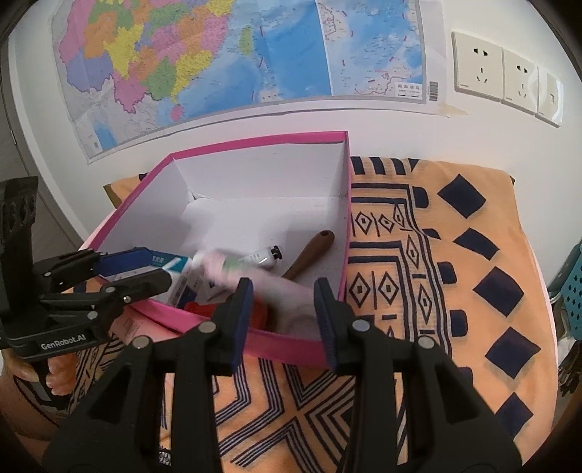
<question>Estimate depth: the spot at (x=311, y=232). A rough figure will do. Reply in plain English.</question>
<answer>Estimated at 29 cm.</answer>
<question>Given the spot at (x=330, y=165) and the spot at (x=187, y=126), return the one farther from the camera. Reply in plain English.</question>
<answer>the spot at (x=187, y=126)</answer>
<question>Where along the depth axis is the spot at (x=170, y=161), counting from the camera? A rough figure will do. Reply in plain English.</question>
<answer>Maybe 33 cm.</answer>
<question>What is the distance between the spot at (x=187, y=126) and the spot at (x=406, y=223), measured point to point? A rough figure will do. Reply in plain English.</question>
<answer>About 39 cm apart.</answer>
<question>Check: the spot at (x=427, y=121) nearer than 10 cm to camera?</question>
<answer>No.</answer>
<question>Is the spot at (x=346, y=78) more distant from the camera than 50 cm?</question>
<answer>No.</answer>
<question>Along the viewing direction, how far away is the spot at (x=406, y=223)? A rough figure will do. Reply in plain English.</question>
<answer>That's 27 cm.</answer>
